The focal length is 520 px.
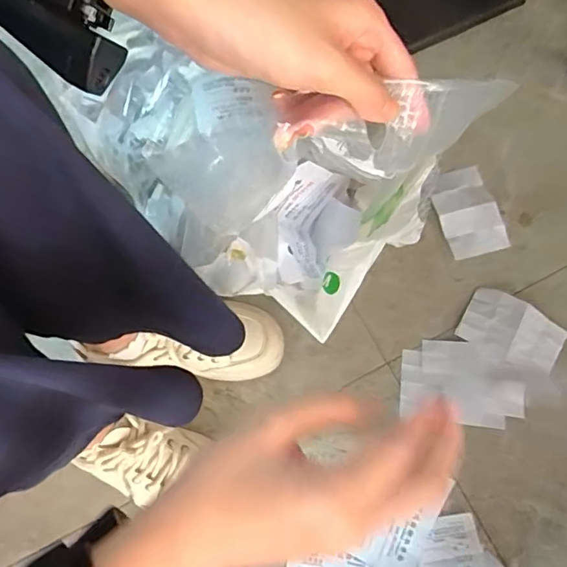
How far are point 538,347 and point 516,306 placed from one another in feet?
0.187

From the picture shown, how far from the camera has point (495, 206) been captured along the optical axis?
0.704m

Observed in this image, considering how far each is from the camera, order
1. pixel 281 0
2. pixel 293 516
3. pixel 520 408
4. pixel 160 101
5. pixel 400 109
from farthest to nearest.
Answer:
pixel 520 408 → pixel 160 101 → pixel 400 109 → pixel 281 0 → pixel 293 516

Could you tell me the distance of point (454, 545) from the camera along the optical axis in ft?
1.854

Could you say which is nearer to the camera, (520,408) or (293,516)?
(293,516)

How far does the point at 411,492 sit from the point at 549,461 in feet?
1.574

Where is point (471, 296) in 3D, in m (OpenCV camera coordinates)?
(0.243, 0.016, 0.667)

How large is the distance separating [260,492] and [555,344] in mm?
558

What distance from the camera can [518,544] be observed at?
1.894 ft

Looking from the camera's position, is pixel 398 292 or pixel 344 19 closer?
pixel 344 19

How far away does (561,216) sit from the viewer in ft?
2.290

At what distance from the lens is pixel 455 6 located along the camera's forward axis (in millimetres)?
834

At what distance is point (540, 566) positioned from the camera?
575 mm

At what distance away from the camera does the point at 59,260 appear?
1.037ft

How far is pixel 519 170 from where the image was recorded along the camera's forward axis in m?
0.723

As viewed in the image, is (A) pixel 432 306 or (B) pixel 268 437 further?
(A) pixel 432 306

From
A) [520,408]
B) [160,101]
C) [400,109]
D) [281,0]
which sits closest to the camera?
[281,0]

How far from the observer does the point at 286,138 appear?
10.33 inches

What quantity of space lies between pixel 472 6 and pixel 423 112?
668mm

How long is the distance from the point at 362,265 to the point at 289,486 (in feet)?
0.766

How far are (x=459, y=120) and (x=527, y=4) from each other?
653 millimetres

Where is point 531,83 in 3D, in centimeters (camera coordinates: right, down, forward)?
(37.4, -30.1, 77.7)

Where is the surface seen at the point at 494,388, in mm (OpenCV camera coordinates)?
(258, 128, 631)
